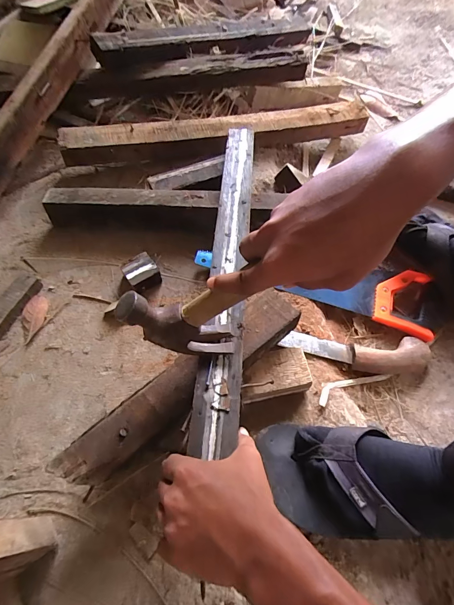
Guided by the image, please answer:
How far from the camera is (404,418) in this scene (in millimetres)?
482

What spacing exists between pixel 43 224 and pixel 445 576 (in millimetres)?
804

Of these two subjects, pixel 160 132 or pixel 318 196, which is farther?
pixel 160 132

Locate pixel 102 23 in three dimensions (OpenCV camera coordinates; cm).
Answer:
(-30.0, -67.2, 79.4)

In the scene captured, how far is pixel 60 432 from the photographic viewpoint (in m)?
0.435

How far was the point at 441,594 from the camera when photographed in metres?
0.378

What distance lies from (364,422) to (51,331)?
0.481 m

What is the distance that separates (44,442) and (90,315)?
18.9 centimetres

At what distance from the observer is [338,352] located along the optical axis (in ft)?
1.642

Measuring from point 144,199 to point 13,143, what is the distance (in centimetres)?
30.7

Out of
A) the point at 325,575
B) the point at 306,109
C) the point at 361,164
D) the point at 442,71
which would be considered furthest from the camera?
the point at 442,71

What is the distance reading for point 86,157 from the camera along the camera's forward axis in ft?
2.115

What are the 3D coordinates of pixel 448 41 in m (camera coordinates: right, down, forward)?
(0.756, -0.889, 1.126)

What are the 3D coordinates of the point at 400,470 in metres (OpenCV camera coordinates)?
(0.186, 0.180, 0.354)

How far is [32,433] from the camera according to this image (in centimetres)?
43.3

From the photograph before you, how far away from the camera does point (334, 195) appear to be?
20.5 cm

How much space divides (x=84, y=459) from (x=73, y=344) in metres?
0.205

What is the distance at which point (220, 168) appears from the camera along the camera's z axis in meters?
0.644

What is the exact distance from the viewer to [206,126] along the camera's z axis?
2.297 ft

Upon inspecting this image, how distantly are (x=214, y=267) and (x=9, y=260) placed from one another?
38.7cm

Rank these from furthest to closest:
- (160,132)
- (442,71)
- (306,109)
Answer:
(442,71) > (306,109) > (160,132)

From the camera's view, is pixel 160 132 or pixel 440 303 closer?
pixel 440 303

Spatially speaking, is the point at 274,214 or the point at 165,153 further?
the point at 165,153
